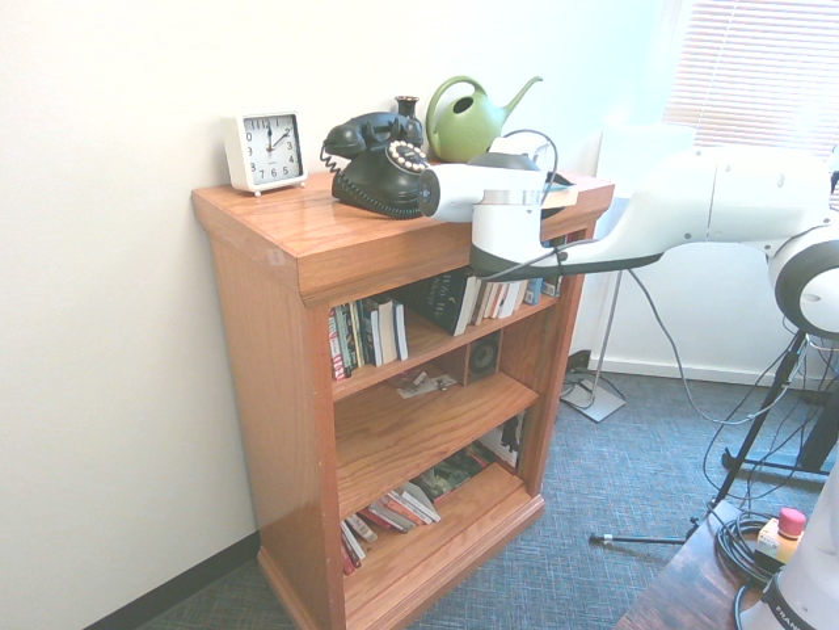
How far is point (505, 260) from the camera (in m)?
0.72
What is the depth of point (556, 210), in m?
0.98
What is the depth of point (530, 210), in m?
0.71
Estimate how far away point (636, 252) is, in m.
0.64
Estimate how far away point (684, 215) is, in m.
0.59
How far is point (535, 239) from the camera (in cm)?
73.2
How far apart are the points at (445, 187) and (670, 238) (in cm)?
29.6
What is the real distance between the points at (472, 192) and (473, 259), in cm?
9.3
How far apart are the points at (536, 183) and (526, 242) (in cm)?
7.9
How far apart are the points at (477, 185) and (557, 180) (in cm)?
28.4
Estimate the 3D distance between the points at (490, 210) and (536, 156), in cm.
20.8
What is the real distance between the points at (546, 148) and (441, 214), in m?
0.24
